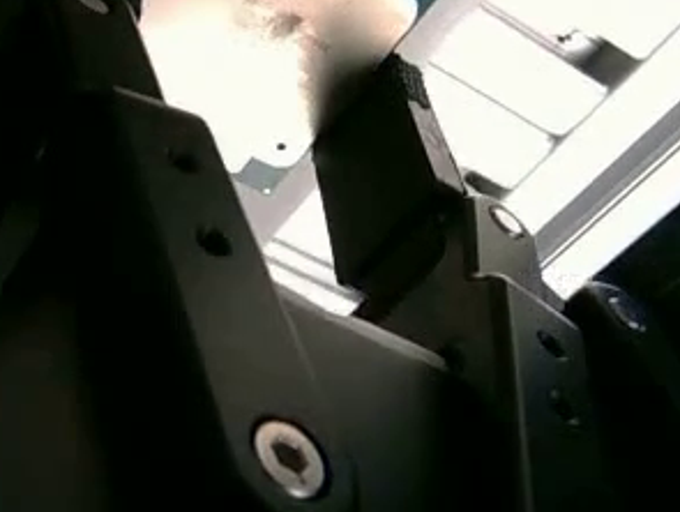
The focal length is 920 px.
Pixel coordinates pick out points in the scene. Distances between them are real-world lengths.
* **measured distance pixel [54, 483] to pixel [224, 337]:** 17 millimetres
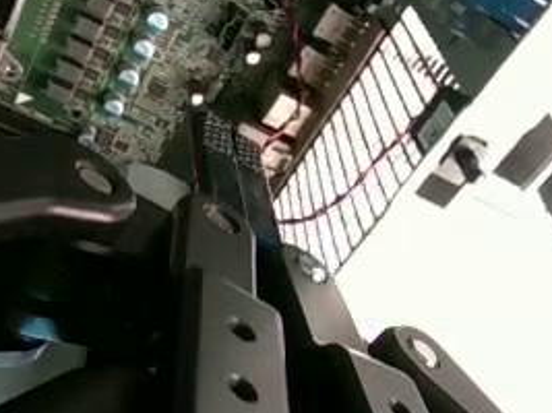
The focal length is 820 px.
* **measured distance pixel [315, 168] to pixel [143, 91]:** 91 millimetres
